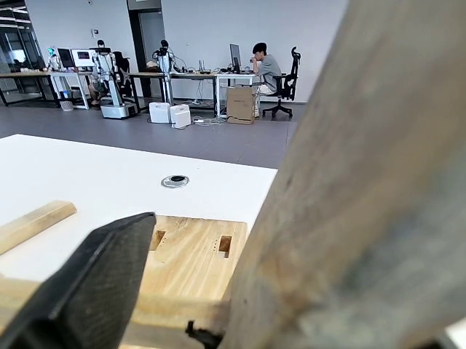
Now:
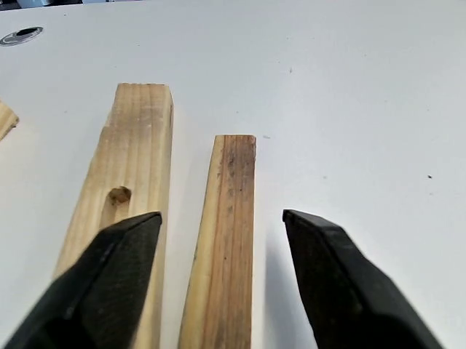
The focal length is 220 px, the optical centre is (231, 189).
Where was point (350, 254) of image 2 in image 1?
on the gripper
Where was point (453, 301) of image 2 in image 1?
out of view
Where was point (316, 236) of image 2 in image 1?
on the gripper
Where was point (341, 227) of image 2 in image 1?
on the gripper
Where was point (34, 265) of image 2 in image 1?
out of view
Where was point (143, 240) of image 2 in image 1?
on the gripper
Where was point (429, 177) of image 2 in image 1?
out of view
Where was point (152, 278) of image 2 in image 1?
on the gripper
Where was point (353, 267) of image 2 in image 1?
on the gripper
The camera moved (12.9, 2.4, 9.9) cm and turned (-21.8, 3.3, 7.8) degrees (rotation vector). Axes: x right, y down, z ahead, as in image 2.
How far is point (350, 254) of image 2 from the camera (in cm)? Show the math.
Match in image 1: it moves with the camera, so can't triangulate
Depth by eye ≈ 6.2 cm
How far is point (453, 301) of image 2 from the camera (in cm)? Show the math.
Match in image 1: out of view, so can't triangulate
Depth by eye ≈ 9.6 cm
